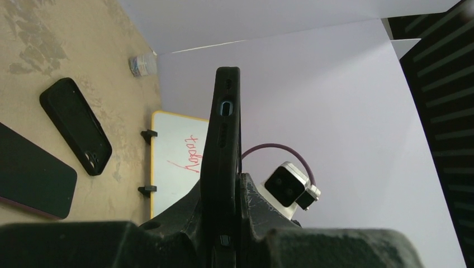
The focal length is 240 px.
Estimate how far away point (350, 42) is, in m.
0.929
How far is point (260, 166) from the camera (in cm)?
85.4
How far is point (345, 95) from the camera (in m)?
0.893
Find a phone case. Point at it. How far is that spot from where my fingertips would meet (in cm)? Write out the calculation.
Where the fingertips would meet: pixel (227, 177), depth ≈ 14.8 cm
Phone case: pixel (63, 101), depth ≈ 34.4 cm
Ahead = object depth - fingertip depth = 34.4 - 14.8 = 19.6 cm
Right of the fingertips ≈ -24.9 cm
Down from the fingertips ≈ -7.5 cm
Straight-line distance = sqrt(ahead^2 + right^2 + down^2) = sqrt(19.6^2 + (-24.9)^2 + (-7.5)^2) = 32.6 cm
